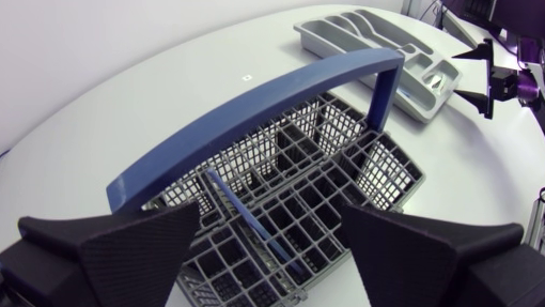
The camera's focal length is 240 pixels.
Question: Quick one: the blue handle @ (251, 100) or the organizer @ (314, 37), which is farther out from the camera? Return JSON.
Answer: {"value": "organizer"}

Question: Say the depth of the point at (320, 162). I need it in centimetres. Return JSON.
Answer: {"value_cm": 20.5}

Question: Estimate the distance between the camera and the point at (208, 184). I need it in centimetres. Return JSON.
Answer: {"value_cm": 19.8}

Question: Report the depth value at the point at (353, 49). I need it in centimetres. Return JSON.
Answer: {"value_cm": 49.8}

